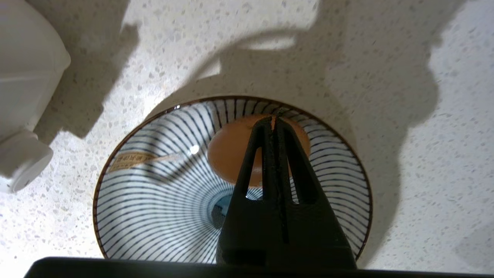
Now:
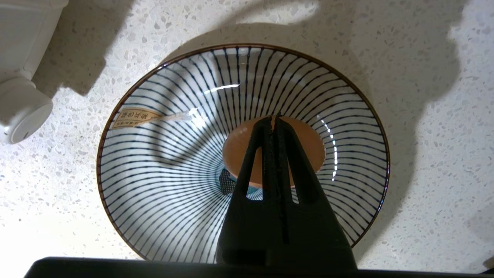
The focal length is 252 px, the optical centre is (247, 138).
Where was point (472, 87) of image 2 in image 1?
[446, 123]
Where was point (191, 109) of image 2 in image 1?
[184, 150]
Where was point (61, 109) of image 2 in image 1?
[61, 151]
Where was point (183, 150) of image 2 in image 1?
[177, 187]
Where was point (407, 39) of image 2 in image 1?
[383, 82]
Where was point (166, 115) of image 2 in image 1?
[160, 156]
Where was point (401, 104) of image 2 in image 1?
[381, 140]
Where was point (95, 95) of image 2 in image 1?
[93, 138]
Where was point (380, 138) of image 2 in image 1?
[361, 174]
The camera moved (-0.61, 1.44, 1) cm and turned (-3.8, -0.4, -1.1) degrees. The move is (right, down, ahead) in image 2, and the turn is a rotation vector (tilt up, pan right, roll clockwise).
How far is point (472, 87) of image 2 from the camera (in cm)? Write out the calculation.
Same point in image 1: (446, 123)
Lens distortion: small
With the camera's turn undone = (446, 123) rotated by (3.8, 0.4, 1.1) degrees = (450, 110)
Shift in y = 110 − 87 = 23 px
Pixels from centre = 110 − 138 = -28 px
Depth = (focal length × move down − pixels from centre × move ahead) ÷ shift = (252 × 1.44 − (-28) × 1) ÷ 23 = (362.88 − (-28)) ÷ 23 = 390.88 ÷ 23 = 17.0 cm
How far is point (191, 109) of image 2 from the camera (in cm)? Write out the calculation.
Same point in image 1: (184, 150)
Lens distortion: small
With the camera's turn undone = (184, 150) rotated by (3.8, 0.4, 1.1) degrees = (186, 132)
Shift in y = 132 − 109 = 23 px
Pixels from centre = 132 − 138 = -6 px
Depth = (focal length × move down − pixels from centre × move ahead) ÷ shift = (252 × 1.44 − (-6) × 1) ÷ 23 = (362.88 − (-6)) ÷ 23 = 368.88 ÷ 23 = 16.0 cm
